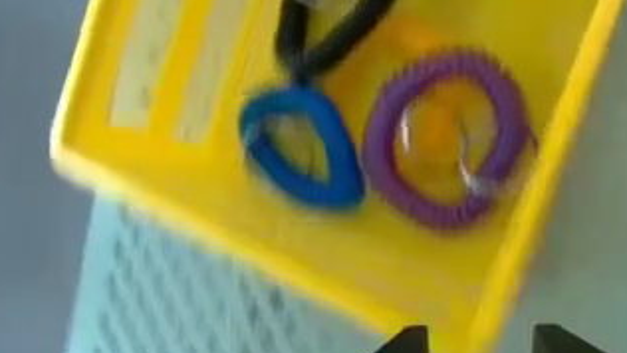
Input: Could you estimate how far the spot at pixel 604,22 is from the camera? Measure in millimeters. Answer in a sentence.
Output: The spot at pixel 604,22 sits about 174 mm away.
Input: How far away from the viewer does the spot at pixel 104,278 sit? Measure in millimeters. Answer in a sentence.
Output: I'd say 276 mm.
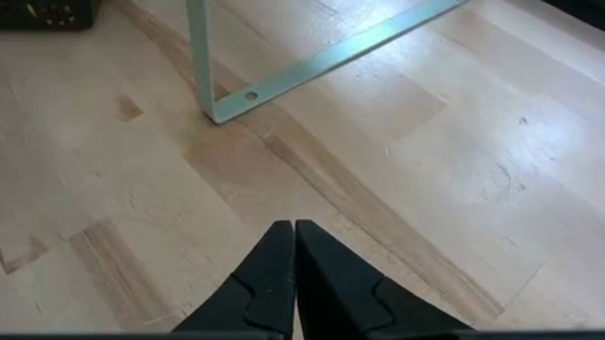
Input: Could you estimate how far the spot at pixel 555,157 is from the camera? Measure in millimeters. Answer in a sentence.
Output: The spot at pixel 555,157 sits about 230 mm away.
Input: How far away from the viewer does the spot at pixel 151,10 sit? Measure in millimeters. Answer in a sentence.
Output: I'd say 271 mm.
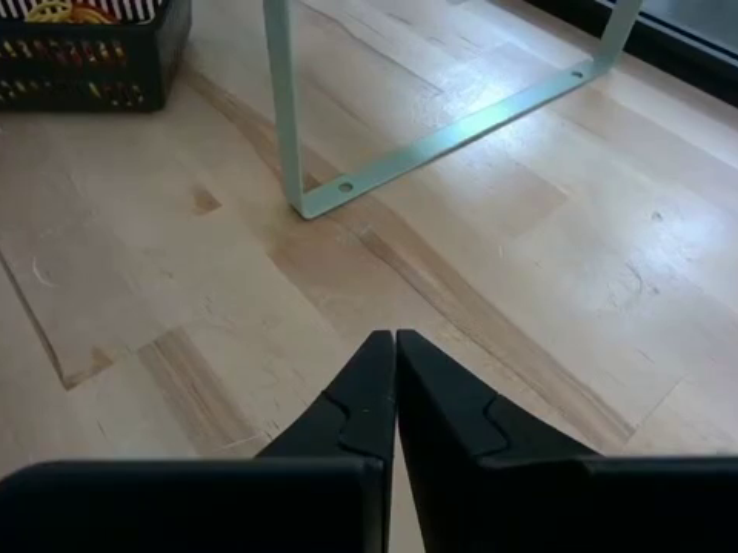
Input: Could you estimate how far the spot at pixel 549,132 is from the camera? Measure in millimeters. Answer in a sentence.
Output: The spot at pixel 549,132 sits about 267 mm away.
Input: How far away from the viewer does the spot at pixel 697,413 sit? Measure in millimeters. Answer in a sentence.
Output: I'd say 177 mm.
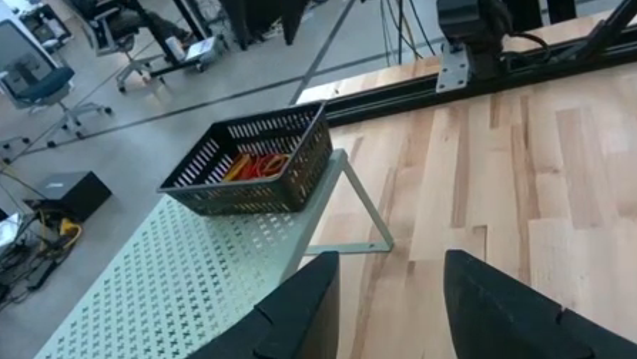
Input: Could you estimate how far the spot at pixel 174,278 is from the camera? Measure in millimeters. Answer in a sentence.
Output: The spot at pixel 174,278 sits about 424 mm away.
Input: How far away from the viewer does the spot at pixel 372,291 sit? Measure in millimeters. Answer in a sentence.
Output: I'd say 515 mm.
